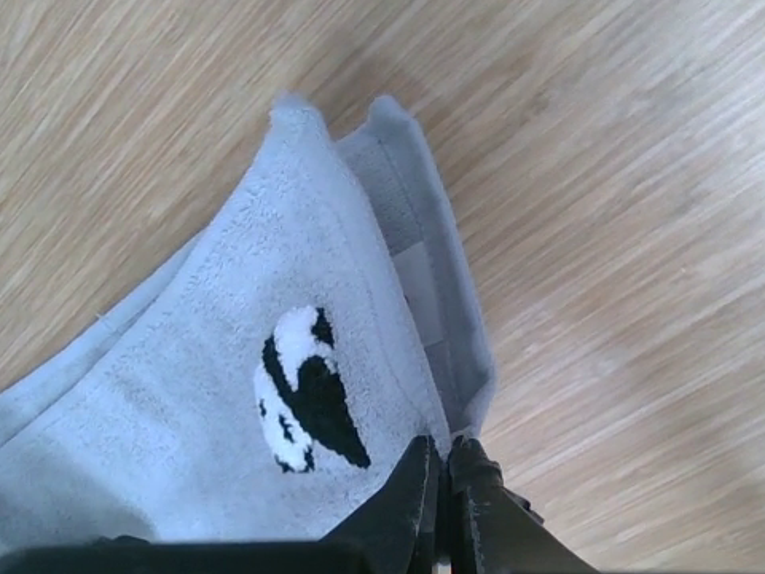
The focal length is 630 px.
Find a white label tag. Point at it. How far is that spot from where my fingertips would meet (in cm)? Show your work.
Where the fingertips would meet: pixel (446, 451), depth ≈ 14.9 cm
White label tag: pixel (411, 263), depth ≈ 21.0 cm
Ahead = object depth - fingertip depth = 21.0 - 14.9 = 6.1 cm
Right of the fingertips ≈ -1.3 cm
Down from the fingertips ≈ -5.6 cm
Straight-line distance = √(ahead² + right² + down²) = √(6.1² + (-1.3)² + (-5.6)²) = 8.4 cm
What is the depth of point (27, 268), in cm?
24.3
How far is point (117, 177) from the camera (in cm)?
22.0
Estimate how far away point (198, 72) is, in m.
0.20
